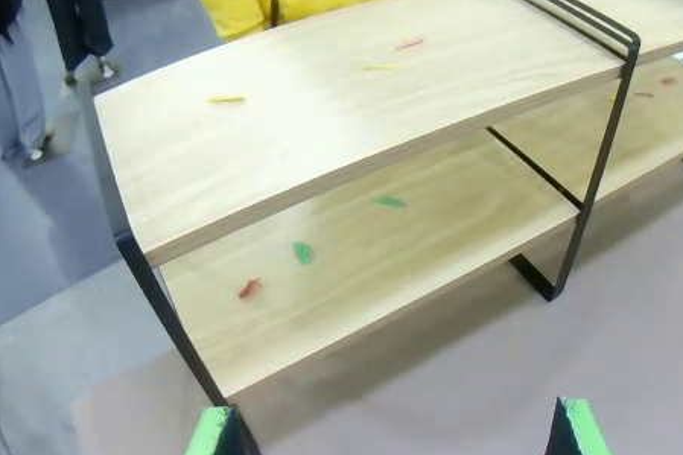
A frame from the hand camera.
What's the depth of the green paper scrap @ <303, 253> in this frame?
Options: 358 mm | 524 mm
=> 524 mm
